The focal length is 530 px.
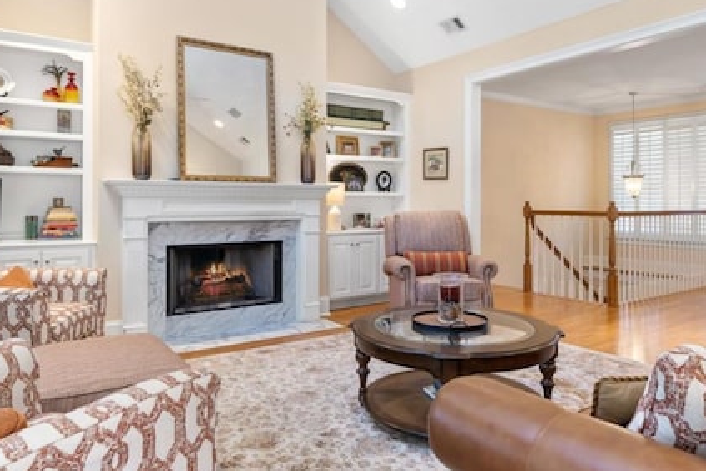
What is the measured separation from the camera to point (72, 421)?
1159 mm

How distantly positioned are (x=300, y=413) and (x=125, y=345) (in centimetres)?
97

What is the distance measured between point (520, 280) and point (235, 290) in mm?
4069

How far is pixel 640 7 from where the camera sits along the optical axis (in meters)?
3.87

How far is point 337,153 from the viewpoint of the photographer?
596 cm

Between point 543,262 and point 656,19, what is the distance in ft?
11.3

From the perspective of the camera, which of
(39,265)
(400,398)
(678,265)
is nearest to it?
(400,398)

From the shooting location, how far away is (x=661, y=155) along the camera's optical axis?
25.1 feet

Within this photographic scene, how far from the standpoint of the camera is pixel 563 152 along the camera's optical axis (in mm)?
7996

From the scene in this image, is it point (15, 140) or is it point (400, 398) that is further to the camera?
point (15, 140)

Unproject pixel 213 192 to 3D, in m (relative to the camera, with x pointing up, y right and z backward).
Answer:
(0.38, -1.17, -4.53)

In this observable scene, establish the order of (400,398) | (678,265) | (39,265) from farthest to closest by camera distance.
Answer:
(678,265) > (39,265) > (400,398)

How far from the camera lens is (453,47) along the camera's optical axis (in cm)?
543

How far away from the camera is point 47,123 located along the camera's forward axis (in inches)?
176

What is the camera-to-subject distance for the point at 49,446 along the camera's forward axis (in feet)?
3.51

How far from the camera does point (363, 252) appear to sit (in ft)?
18.5

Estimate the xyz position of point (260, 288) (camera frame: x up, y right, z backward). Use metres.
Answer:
(-0.49, -0.86, -5.10)

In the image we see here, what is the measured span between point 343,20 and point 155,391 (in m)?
5.36

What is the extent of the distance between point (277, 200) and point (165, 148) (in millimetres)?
1048

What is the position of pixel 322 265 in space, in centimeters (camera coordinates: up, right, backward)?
(-29, -30, -529)

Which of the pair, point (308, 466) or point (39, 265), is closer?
point (308, 466)

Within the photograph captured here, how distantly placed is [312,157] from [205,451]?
3708 mm

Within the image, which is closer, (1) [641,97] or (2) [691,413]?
(2) [691,413]
